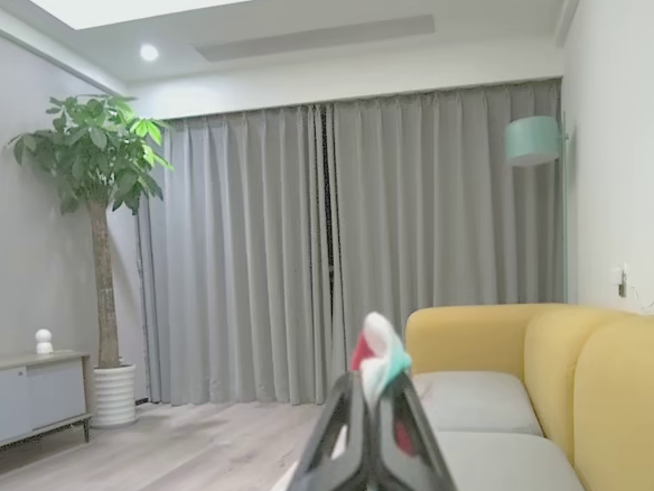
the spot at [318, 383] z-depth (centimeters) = 368.8
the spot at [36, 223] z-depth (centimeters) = 322.8
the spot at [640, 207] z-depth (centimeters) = 185.8
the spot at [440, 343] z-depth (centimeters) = 273.6
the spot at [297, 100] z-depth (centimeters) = 392.0
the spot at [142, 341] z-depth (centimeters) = 402.4
